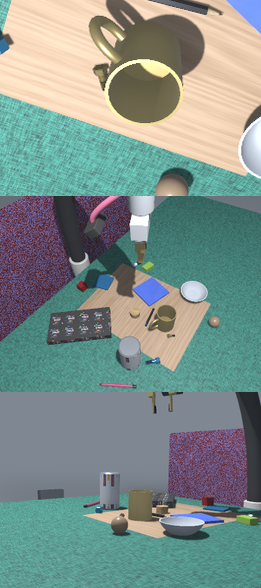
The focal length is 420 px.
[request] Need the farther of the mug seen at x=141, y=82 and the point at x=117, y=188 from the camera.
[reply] The point at x=117, y=188.
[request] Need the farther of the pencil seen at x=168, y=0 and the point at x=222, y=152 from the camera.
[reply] The point at x=222, y=152.
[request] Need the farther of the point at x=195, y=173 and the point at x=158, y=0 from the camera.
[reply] The point at x=195, y=173.
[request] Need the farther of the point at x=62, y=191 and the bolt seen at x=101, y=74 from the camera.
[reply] The point at x=62, y=191.
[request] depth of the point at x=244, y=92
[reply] 44.7 centimetres.
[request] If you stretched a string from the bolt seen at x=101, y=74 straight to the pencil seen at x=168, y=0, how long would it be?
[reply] 10.3 centimetres.
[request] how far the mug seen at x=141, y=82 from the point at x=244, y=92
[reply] 11.4 centimetres.
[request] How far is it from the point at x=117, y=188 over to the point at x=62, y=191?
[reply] 6.8 centimetres.
